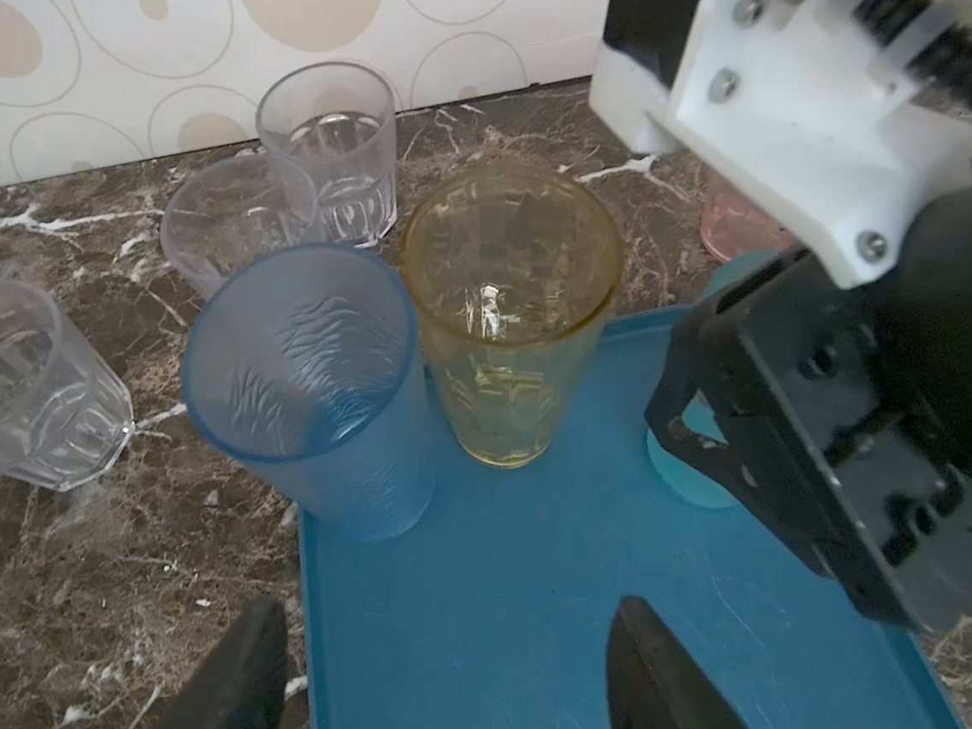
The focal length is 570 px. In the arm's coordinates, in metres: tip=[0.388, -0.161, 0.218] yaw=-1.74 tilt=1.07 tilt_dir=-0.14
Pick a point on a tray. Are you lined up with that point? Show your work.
Tray: at (454, 618)
Going straight down, the gripper lands at: (463, 700)
Offset right in the image ≈ -0.003 m
Offset up in the image ≈ 0.031 m
Image right, in the arm's axes = (cos(yaw), sin(yaw)) = (cos(-1.74), sin(-1.74)) = (-0.168, -0.986)
Image up, in the arm's axes = (-sin(yaw), cos(yaw)) = (0.986, -0.168)
Move = offset right × image right + offset up × image up = -0.003 × (-0.168, -0.986) + 0.031 × (0.986, -0.168) = (0.031, -0.002) m
Target = tip + move = (0.388, -0.161) + (0.031, -0.002) = (0.419, -0.163) m
Length of the move = √(0.031² + (-0.002)²) = 0.031 m
Lined up (within 0.02 m)? 0.031 ≥ 0.02, so no
